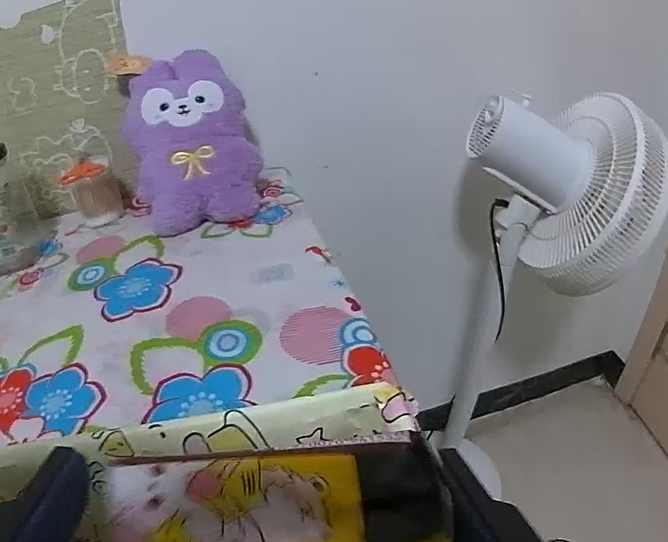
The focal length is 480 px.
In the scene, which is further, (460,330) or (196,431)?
(460,330)

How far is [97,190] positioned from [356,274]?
42.2cm

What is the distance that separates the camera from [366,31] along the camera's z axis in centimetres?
57.9

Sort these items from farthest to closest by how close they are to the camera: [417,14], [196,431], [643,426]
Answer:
[643,426] → [417,14] → [196,431]

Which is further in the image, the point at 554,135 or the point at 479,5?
the point at 479,5

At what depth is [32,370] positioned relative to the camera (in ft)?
1.045

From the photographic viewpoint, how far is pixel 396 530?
3.32 inches

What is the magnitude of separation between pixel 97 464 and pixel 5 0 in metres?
0.575

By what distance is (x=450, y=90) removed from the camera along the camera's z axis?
0.655 m

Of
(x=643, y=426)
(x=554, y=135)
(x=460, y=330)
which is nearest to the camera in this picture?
(x=554, y=135)

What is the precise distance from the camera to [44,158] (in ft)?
1.748

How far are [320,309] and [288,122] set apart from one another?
1.112ft

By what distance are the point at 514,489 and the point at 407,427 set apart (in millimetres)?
1021

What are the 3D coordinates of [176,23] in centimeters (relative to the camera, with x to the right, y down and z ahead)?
(-17.7, -31.0, 50.6)

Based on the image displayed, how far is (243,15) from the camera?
52.5 centimetres

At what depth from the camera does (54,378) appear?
31.1 centimetres

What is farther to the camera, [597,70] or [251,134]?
[597,70]

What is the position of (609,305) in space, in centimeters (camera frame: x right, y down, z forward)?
(71.4, 6.7, 107.9)

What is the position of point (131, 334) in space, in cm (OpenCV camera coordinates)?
(-16.0, 4.9, 35.1)

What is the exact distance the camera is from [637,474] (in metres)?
0.963

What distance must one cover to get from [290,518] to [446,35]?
26.43 inches

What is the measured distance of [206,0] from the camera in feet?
1.647

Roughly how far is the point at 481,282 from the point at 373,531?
82.9 cm
